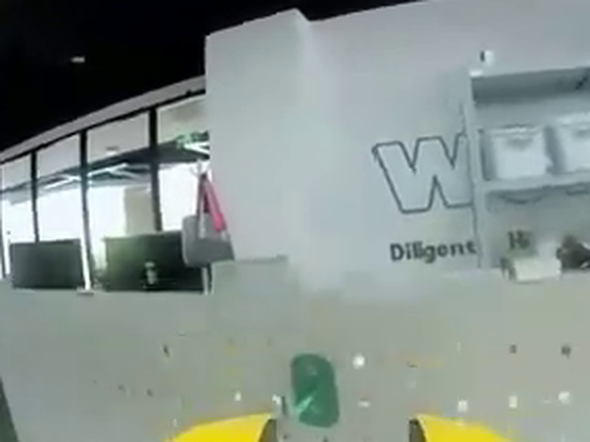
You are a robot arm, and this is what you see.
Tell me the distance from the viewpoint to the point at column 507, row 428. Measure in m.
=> Roughly 0.187 m.
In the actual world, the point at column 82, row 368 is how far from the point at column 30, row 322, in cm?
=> Roughly 7.8 cm.
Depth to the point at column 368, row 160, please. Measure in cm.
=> Roughly 274.8 cm.
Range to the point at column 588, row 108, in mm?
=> Roughly 2141 mm.
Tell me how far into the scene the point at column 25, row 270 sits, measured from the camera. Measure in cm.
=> Roughly 245.3 cm.
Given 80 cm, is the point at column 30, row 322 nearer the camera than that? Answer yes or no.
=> Yes.
